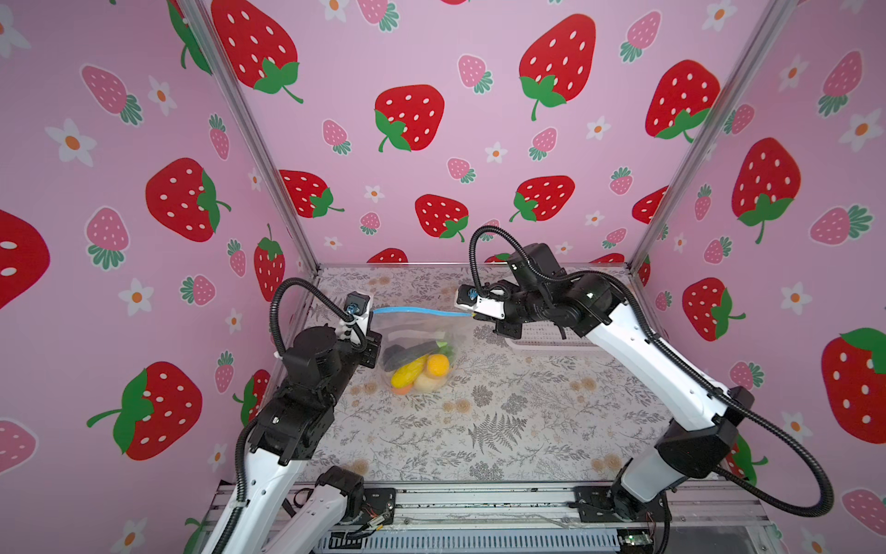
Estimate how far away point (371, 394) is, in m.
0.931
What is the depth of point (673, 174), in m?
1.003
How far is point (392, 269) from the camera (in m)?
1.240
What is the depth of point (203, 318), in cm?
74.1
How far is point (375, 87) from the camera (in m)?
0.832
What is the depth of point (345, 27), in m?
0.737
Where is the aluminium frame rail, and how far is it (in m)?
(429, 520), 0.743 m
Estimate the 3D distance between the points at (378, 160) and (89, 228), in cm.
62.5
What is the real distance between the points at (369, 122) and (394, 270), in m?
0.501
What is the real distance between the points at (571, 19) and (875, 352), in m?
0.836
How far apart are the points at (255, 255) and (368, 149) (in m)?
0.427
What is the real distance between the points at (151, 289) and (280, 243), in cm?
46.1
